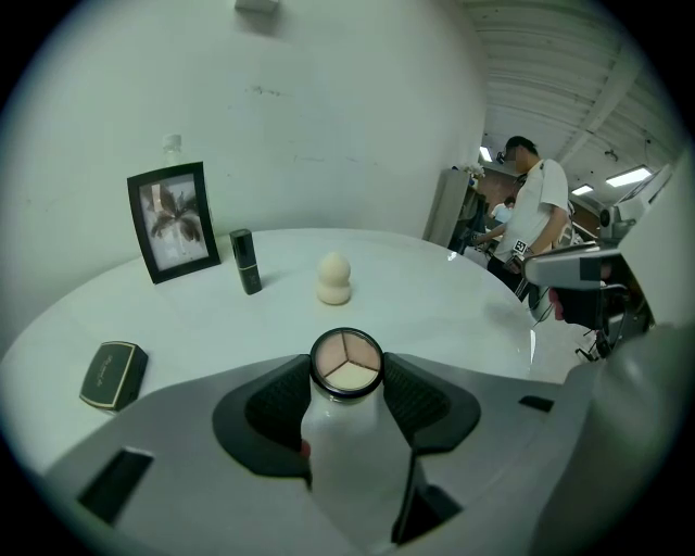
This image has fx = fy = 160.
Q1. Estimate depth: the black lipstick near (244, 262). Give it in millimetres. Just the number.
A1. 159

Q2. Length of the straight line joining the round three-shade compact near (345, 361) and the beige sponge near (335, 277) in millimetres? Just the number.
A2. 88

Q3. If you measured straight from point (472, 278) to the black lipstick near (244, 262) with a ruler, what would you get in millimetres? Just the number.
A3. 382

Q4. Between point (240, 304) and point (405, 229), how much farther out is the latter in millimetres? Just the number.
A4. 640

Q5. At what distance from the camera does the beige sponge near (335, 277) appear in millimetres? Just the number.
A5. 165

